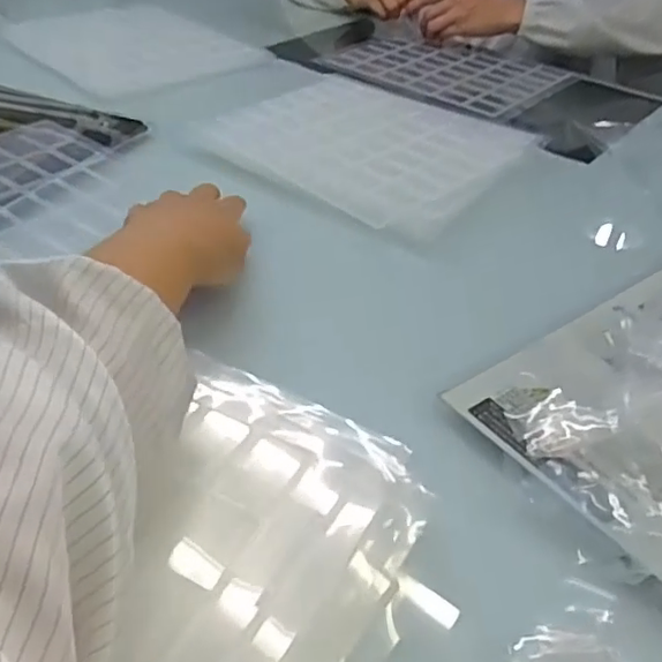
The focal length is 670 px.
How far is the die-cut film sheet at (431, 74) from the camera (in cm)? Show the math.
Opposite edges: (317, 60), (575, 79)
True size ≈ 35.0 cm
Apparent size = √((575 - 317)² + (79 - 60)²) = 259 px
Depth = focal length · true size / apparent size = 670 · 35.0 / 259 = 90.5 cm
